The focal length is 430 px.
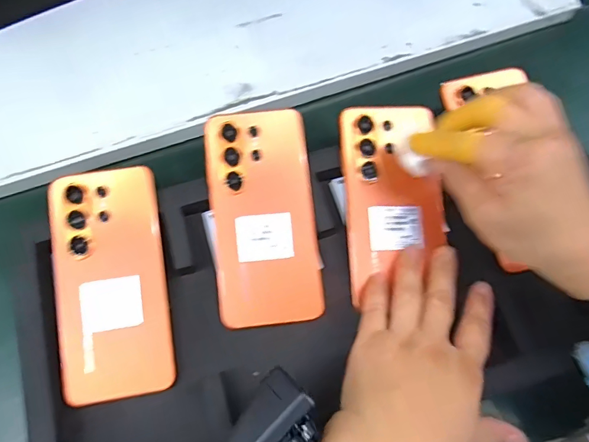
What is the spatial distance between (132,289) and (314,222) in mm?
150

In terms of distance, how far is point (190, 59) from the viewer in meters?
0.417

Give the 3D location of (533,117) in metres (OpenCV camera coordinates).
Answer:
(0.147, -0.064, 0.281)

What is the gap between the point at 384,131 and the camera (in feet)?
1.210

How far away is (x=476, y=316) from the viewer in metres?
0.319

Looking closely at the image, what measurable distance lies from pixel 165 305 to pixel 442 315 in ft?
0.654

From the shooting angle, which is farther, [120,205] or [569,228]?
[120,205]

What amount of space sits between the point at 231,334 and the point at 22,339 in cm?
14.9

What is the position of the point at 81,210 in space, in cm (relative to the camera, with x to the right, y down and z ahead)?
(-16.4, -0.8, 32.2)

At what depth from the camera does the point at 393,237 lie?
1.165ft

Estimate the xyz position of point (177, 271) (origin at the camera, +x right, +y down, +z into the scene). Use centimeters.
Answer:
(-9.1, 3.9, 32.8)

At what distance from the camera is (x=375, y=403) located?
0.259m

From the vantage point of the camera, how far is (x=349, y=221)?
0.354 metres

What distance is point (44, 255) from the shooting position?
318 millimetres

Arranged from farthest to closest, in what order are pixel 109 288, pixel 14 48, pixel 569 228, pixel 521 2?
pixel 521 2 → pixel 14 48 → pixel 109 288 → pixel 569 228

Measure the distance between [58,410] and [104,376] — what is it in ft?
0.118

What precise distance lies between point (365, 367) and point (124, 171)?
0.226 metres

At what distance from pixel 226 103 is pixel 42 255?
0.201 m

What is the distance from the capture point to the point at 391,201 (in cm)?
36.1

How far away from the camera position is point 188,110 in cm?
38.9

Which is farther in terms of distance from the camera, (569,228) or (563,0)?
(563,0)

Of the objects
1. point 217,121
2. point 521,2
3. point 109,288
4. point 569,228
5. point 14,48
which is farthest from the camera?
point 521,2

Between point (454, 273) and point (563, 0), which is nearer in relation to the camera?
point (454, 273)
